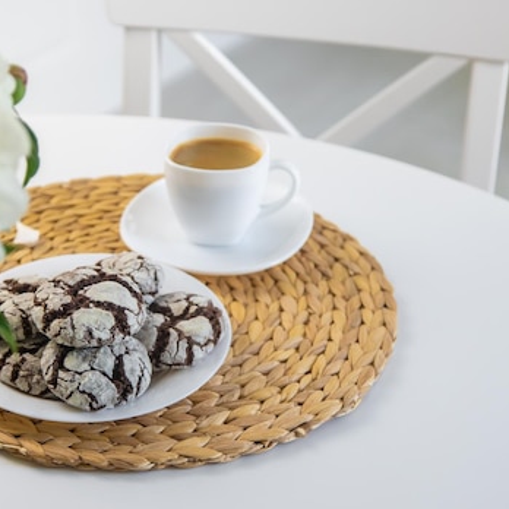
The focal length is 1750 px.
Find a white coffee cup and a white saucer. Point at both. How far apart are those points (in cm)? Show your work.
White coffee cup: at (223, 187), depth ≈ 139.9 cm
White saucer: at (212, 261), depth ≈ 141.2 cm
Difference across the image ≈ 5.9 cm
Depth difference = 141.2 - 139.9 = 1.3 cm
Distance = √(difference across the image² + depth difference²) = √(5.9² + 1.3²) = 6.0 cm
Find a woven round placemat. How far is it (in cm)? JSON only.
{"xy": [262, 367], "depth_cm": 128.2}
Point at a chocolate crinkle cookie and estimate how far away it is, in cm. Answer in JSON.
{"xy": [88, 307], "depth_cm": 120.3}
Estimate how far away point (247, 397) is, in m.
1.255
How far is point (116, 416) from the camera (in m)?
1.206
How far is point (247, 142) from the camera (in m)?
1.470
